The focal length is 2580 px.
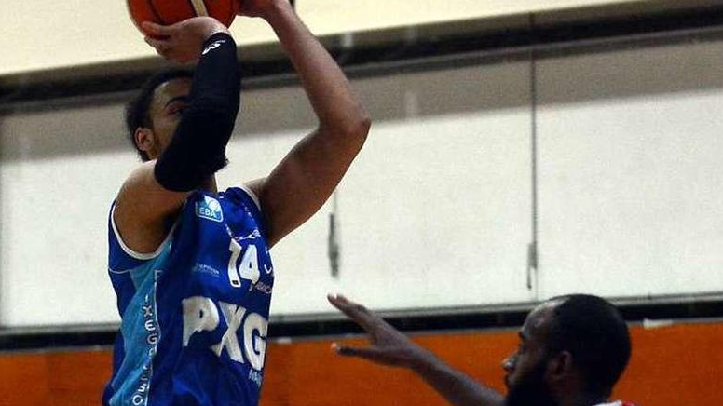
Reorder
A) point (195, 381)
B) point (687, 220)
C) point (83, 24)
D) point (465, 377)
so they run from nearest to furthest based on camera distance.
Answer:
1. point (195, 381)
2. point (465, 377)
3. point (687, 220)
4. point (83, 24)

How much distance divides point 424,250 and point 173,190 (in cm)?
853

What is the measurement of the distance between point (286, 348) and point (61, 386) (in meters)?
1.66

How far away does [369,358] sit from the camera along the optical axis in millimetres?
6499

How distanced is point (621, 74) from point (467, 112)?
3.39 feet

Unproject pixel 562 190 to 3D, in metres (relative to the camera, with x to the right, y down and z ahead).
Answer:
(1.04, -0.07, 13.40)

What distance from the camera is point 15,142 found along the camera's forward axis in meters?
16.4

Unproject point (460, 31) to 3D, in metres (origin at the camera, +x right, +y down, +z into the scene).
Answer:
(0.55, -0.96, 14.32)

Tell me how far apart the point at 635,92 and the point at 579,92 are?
0.35 metres

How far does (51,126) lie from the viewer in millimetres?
16215

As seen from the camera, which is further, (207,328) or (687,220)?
(687,220)

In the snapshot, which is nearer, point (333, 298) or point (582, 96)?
point (333, 298)

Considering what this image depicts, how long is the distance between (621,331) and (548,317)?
0.22 meters

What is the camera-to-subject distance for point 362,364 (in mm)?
13515

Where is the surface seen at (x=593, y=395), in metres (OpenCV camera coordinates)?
(0.51, 0.43, 5.72)

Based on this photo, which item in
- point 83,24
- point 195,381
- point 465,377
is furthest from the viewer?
point 83,24

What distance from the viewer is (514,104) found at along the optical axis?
45.3 ft

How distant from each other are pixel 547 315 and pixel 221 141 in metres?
0.96

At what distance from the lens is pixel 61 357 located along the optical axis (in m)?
14.8

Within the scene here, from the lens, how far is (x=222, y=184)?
15.2m

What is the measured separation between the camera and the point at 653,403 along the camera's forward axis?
12.3m

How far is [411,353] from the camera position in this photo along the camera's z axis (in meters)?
6.63

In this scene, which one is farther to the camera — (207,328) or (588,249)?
(588,249)
